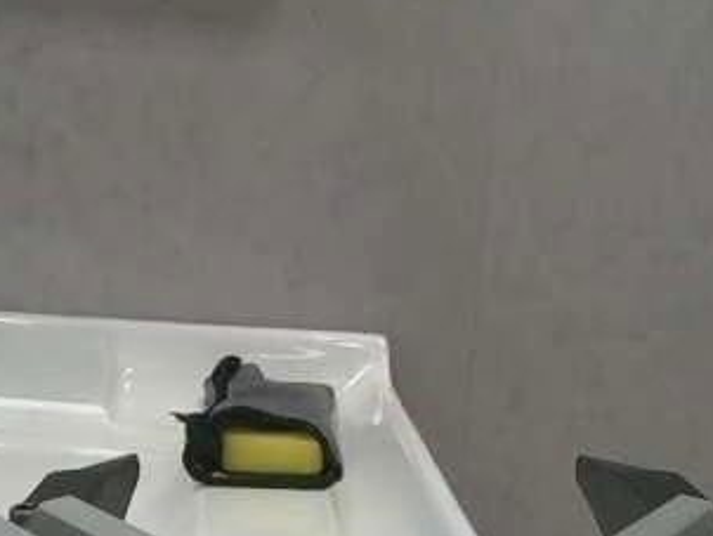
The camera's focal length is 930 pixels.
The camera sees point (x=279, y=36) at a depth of 75.2 cm.
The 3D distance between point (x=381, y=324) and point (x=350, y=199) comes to 11.0 cm.
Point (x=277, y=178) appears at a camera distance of 76.6 cm.
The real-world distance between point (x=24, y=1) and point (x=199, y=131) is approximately 17.3 cm.
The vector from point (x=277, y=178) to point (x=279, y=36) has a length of 11.6 cm.
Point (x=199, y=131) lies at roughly 75.4 cm from the camera.
